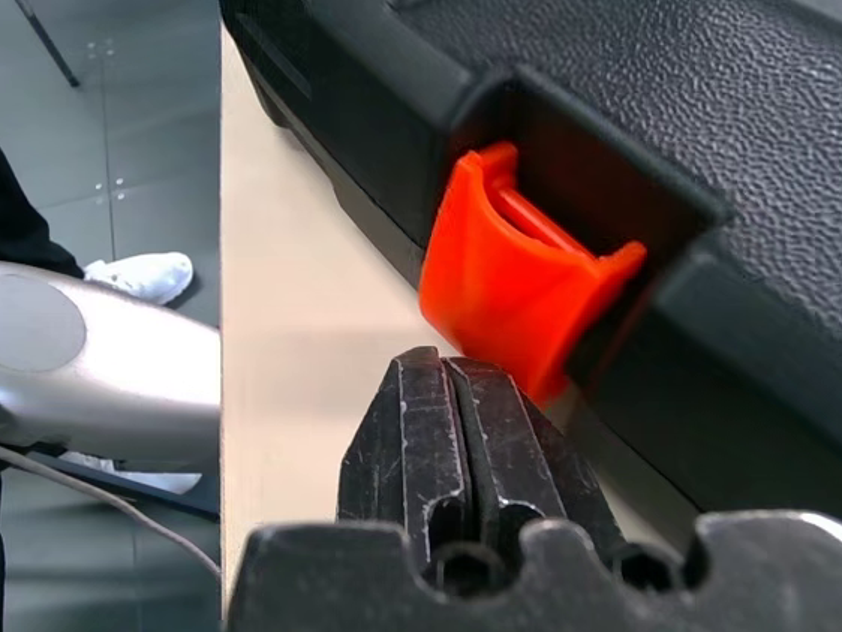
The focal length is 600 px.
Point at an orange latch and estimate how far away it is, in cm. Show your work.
Position in the image: (522, 282)
Endpoints: (438, 215), (594, 321)
Size in the image = √((594 − 438)² + (321 − 215)²) = 189 px
Real size ≈ 2.7 cm
Distance = focal length × real size / size in the image = 600 × 2.7 / 189 = 8.6 cm
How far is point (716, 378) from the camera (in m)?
0.07
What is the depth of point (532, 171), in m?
0.09
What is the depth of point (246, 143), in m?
0.16
